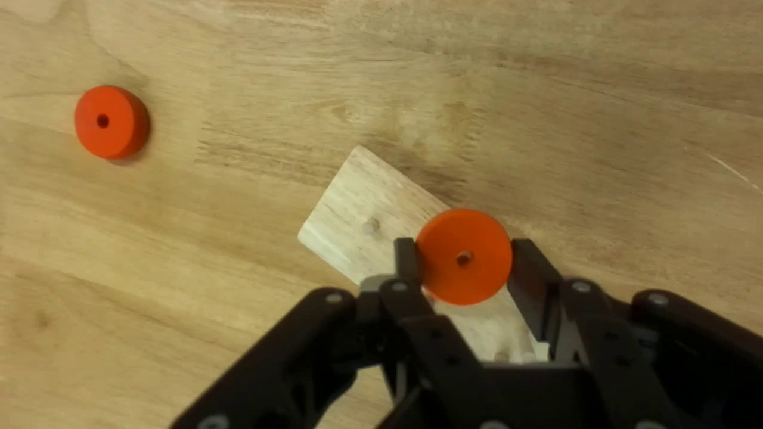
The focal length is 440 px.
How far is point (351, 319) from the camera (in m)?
0.116
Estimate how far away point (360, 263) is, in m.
0.196
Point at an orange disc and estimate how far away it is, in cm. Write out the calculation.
Position in the image: (464, 277)
Edge pixels: (459, 208), (472, 305)
Apparent size = sqrt((472 - 459)^2 + (305 - 208)^2) = 98 px
Real size ≈ 3.7 cm
Depth = focal length * real size / apparent size = 440 * 3.7 / 98 = 16.6 cm
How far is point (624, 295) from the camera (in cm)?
19.2
